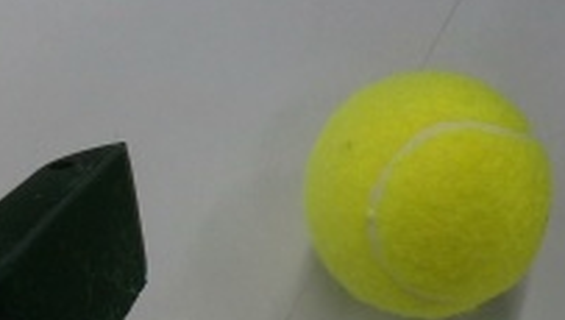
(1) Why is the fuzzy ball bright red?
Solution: The ball isn't red; it's bright yellow-green.
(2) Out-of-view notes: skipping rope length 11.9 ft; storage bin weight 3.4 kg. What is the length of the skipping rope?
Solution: 11.9 ft
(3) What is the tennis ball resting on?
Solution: A pale grey surface.
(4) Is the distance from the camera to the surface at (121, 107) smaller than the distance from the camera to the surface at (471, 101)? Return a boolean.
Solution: false
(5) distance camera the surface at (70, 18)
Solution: Roughly 0.241 metres.
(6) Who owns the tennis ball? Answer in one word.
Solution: Unknown
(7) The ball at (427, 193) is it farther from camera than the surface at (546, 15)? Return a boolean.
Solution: false
